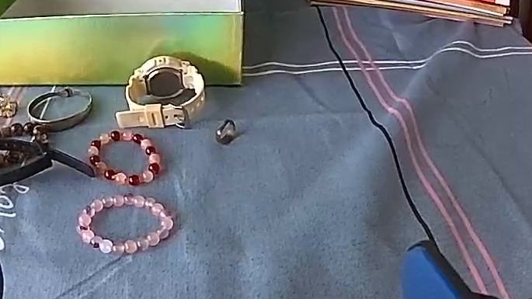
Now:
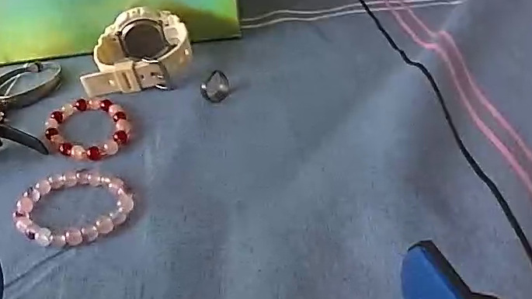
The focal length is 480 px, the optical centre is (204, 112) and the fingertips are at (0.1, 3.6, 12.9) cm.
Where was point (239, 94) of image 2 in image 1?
[242, 138]
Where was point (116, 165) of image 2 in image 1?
[152, 190]
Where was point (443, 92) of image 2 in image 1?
[397, 152]
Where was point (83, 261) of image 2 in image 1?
[140, 265]
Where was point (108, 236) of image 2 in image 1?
[156, 247]
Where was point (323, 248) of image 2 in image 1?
[310, 266]
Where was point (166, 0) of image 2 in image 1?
[184, 49]
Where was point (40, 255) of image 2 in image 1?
[105, 259]
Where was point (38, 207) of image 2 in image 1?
[95, 222]
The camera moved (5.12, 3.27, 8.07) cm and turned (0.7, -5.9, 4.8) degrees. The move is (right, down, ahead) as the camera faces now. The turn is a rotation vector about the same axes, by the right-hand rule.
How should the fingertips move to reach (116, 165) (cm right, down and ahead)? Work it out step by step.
In image 1: (152, 190)
Lens distortion: small
With the camera's turn undone = (152, 190) rotated by (-0.7, 5.9, -4.8) degrees = (208, 198)
Disparity in x = 208 − 116 = 92 px
Pixels from centre = 208 − 204 = 4 px
Depth = (focal length × move right − pixels from centre × move ahead) / disparity = (480 × 5.12 − 4 × 8.07) / 92 = (2457.6 − 32.28) / 92 = 2425.32 / 92 = 26.4 cm
Right of the camera = (x − centre x) × depth / focal length = (116 − 204) × 26.4 / 480 = -4.8 cm
Down from the camera = (y − centre y) × depth / focal length = (165 − 112) × 26.4 / 480 = 2.9 cm
Offset = (right, down, depth) − fingertips = (-4.8, 2.9, 26.4) − (0.1, 3.6, 12.9) = (-4.9, -0.7, 13.5) cm
Would the fingertips close on that exact spot? no
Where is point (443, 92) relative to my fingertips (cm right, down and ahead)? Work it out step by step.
In image 1: (397, 152)
Lens distortion: too large to triangulate
Estimated depth ≈ 25.8 cm
Right of the camera ≈ 14.1 cm
Down from the camera ≈ -1.2 cm
Offset = (right, down, depth) − fingertips = (14.1, -1.2, 25.8) − (0.1, 3.6, 12.9) = (14.0, -4.8, 12.9) cm
Would the fingertips close on that exact spot? no
